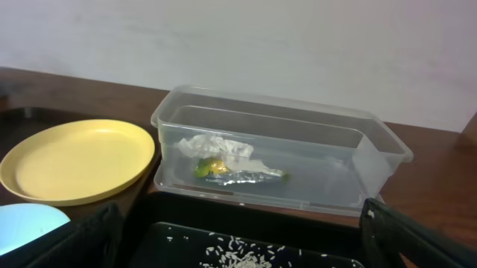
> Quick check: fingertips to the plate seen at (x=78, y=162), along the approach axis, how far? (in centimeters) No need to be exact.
About 22 centimeters
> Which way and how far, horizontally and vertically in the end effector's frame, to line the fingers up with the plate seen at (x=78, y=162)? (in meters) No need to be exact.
Left 0.23 meters and down 0.11 meters
